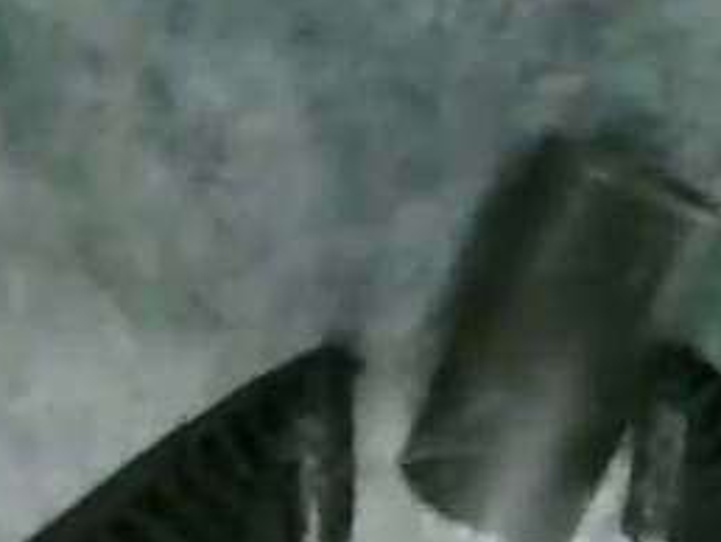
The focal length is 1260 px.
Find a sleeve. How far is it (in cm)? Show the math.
Pixel: (554, 333)
Edges: (463, 522), (627, 145)
Size in pixels = √((627 − 463)² + (522 − 145)²) = 411 px
Actual size ≈ 3.9 cm
Depth = focal length × actual size / size in pixels = 1260 × 3.9 / 411 = 12.0 cm
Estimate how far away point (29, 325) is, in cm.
11.6
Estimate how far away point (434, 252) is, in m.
0.118
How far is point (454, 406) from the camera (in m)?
0.118
